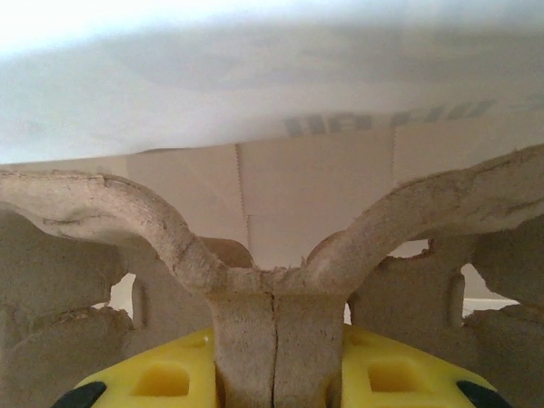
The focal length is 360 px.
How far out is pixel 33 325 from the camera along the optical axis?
10.1cm

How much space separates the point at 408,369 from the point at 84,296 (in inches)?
3.67

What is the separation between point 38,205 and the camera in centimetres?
8.1

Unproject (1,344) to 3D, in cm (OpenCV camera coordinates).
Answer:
(-7.1, 3.7, 9.3)

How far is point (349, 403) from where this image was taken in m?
0.059

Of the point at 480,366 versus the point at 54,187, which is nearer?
the point at 54,187

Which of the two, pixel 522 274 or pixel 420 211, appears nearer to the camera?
pixel 420 211

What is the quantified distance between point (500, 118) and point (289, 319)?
0.139 metres

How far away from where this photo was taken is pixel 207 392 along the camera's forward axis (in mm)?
61

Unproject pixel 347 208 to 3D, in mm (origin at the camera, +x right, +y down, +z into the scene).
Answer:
(39, 3, 184)

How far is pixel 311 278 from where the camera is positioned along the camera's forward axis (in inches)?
2.82

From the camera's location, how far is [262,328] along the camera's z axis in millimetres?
72

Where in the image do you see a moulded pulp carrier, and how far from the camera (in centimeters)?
[90,227], 8.5 centimeters

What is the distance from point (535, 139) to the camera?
0.158 meters

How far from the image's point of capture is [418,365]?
6.8 centimetres

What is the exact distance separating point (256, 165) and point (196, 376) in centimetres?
13.3

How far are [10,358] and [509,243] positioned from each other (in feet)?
0.471

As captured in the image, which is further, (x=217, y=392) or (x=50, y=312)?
(x=50, y=312)
